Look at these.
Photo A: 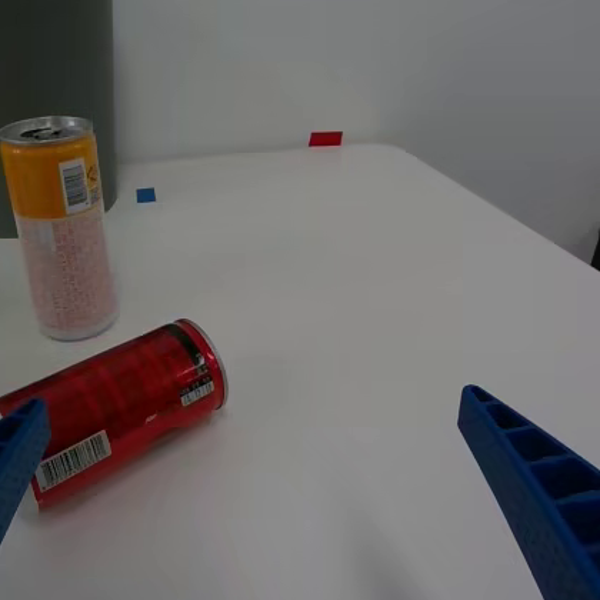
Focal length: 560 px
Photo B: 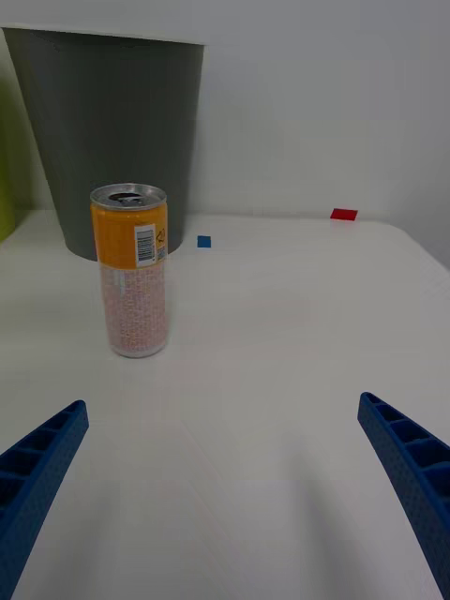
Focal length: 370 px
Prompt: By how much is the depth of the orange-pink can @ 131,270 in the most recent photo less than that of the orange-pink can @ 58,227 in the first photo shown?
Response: 2.3 in.

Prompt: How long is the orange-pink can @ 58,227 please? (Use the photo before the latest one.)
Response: 5.5 in.

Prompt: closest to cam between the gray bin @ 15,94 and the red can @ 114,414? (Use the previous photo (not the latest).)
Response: The red can.

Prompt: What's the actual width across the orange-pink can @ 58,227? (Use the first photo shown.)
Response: 1.9 in.

